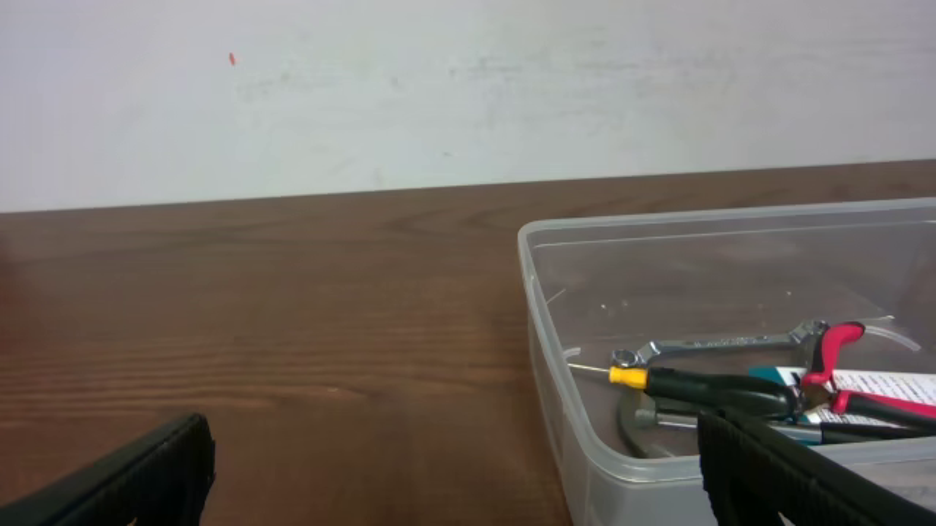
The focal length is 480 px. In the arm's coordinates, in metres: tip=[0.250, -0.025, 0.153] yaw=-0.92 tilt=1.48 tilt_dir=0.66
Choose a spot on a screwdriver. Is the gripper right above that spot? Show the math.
Screwdriver: pixel (755, 395)
Where the gripper would land: below the picture
Gap right in the picture ~ 0.159 m
Gap up in the picture ~ 0.126 m
Picture right, in the arm's axes = (cos(yaw), sin(yaw)) = (cos(-0.92), sin(-0.92)) = (0.606, -0.796)
Picture up, in the arm's axes = (-sin(yaw), cos(yaw)) = (0.796, 0.606)
Move = gap right * picture right + gap up * picture up = 0.159 * (0.606, -0.796) + 0.126 * (0.796, 0.606) = (0.197, -0.050) m
Target = tip + move = (0.250, -0.025) + (0.197, -0.050) = (0.447, -0.075) m
Length of the move = sqrt(0.197**2 + (-0.050)**2) = 0.203 m
Lined up (within 0.02 m)? 0.203 >= 0.02, so no
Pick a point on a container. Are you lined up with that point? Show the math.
Container: pixel (723, 272)
Where the gripper would land: below the picture
Gap right in the picture ~ 0.181 m
Gap up in the picture ~ 0.228 m
Picture right, in the arm's axes = (cos(yaw), sin(yaw)) = (cos(-0.92), sin(-0.92)) = (0.606, -0.796)
Picture up, in the arm's axes = (-sin(yaw), cos(yaw)) = (0.796, 0.606)
Move = gap right * picture right + gap up * picture up = 0.181 * (0.606, -0.796) + 0.228 * (0.796, 0.606) = (0.291, -0.006) m
Target = tip + move = (0.250, -0.025) + (0.291, -0.006) = (0.541, -0.031) m
Length of the move = sqrt(0.291**2 + (-0.006)**2) = 0.291 m
Lined up (within 0.02 m)? 0.291 >= 0.02, so no
